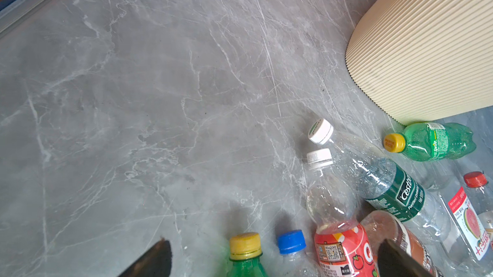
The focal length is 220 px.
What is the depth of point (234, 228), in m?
0.243
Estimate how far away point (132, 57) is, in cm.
24.7
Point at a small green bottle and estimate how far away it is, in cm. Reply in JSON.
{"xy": [434, 141], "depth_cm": 34.9}
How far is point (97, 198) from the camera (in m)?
0.202
